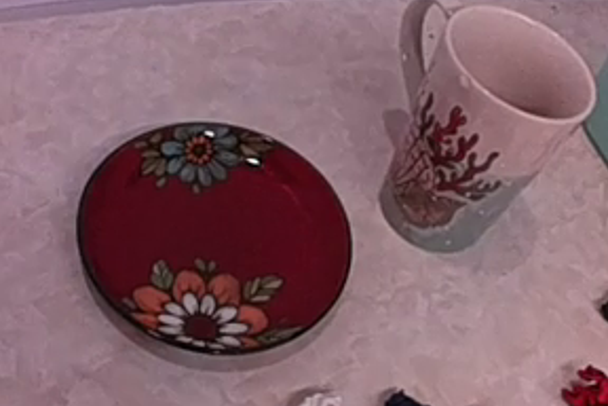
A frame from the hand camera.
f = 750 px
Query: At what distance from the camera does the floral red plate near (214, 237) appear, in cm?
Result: The floral red plate near (214, 237) sits about 43.2 cm away.
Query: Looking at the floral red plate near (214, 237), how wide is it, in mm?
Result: Approximately 157 mm.
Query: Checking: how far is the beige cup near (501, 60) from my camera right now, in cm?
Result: It's about 43.5 cm away.
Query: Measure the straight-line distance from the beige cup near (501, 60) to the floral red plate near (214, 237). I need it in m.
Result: Straight line: 0.202 m.
